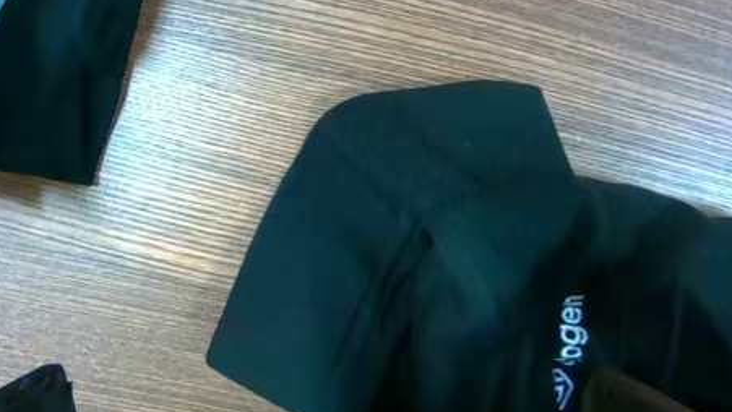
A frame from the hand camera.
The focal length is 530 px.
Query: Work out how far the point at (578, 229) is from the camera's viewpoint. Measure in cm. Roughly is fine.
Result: 22
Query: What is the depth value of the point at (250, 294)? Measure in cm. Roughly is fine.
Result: 23
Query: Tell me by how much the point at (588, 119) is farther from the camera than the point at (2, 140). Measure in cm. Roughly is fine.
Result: 5
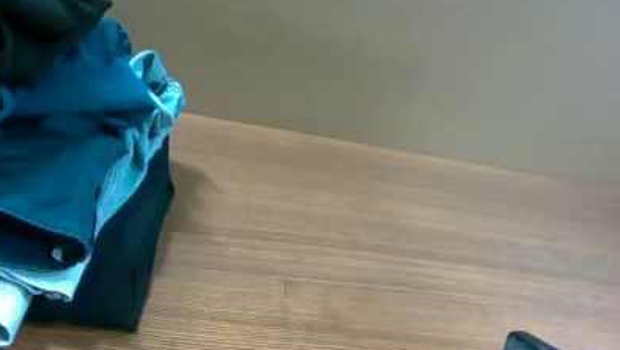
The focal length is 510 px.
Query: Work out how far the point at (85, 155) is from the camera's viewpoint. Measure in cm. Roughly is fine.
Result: 30
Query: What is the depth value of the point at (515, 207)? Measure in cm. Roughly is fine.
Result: 61
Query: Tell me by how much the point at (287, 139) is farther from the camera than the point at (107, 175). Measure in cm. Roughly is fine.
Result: 30
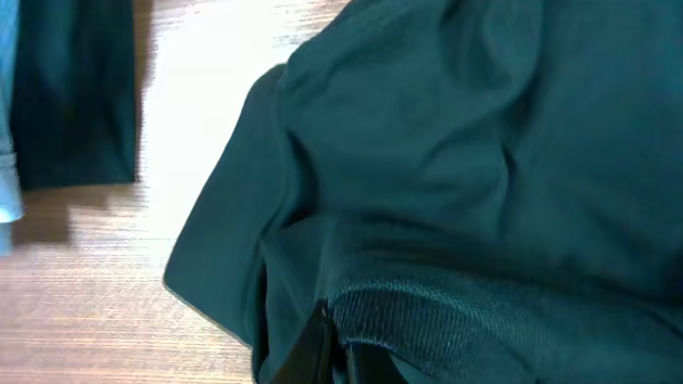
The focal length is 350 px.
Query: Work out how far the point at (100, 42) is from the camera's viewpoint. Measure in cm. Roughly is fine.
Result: 18
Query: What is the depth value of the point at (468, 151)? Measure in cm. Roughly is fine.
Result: 17
